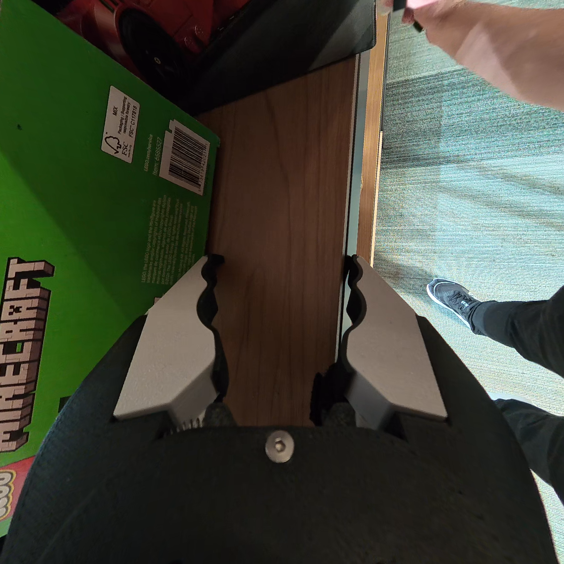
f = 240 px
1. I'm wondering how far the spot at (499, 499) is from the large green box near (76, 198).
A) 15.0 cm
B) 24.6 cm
A) 15.0 cm
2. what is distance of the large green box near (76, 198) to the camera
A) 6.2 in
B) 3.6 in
B) 3.6 in
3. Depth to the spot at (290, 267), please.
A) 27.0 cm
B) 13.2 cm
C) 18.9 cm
B) 13.2 cm
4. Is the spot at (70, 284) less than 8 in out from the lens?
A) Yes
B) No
A) Yes
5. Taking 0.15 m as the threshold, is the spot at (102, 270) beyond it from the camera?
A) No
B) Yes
A) No
